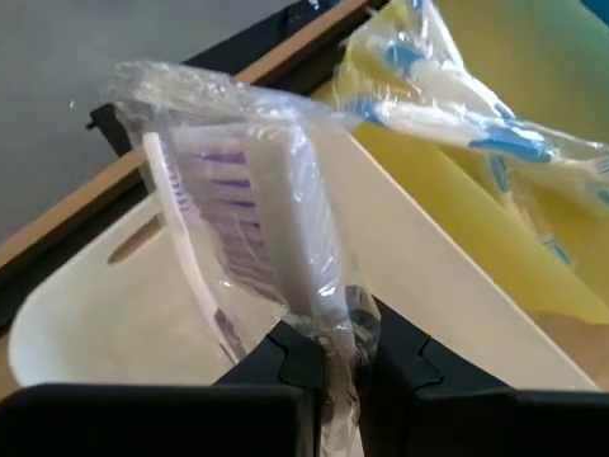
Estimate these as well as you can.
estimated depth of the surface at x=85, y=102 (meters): 1.080
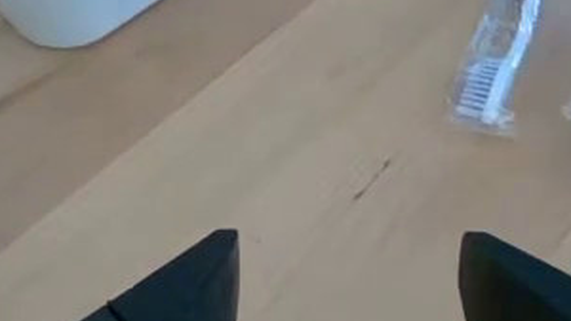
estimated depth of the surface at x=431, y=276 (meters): 0.216
